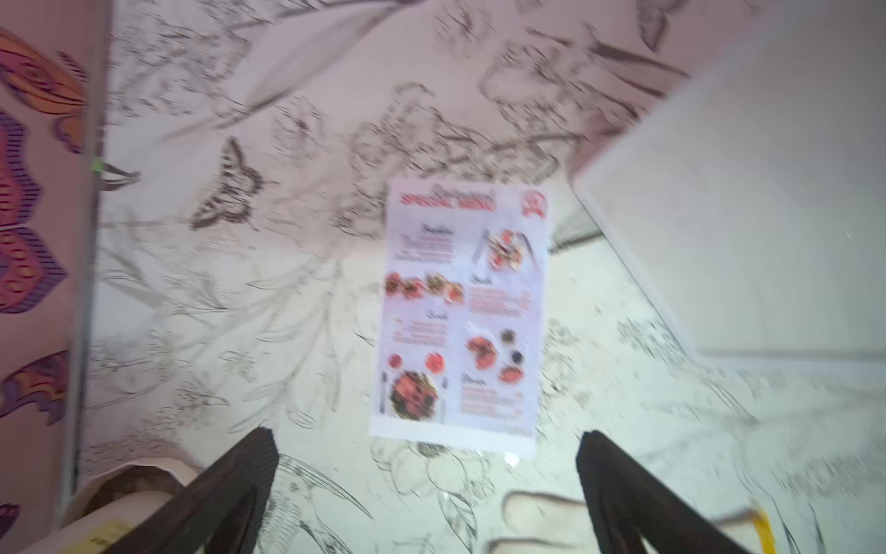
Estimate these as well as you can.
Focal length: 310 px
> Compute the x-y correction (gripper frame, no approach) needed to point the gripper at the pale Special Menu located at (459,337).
right by 2.7 cm, down by 7.7 cm
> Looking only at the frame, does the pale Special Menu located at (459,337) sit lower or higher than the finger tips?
higher
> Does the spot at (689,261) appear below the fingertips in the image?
no
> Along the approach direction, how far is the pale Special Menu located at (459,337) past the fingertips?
14.8 cm
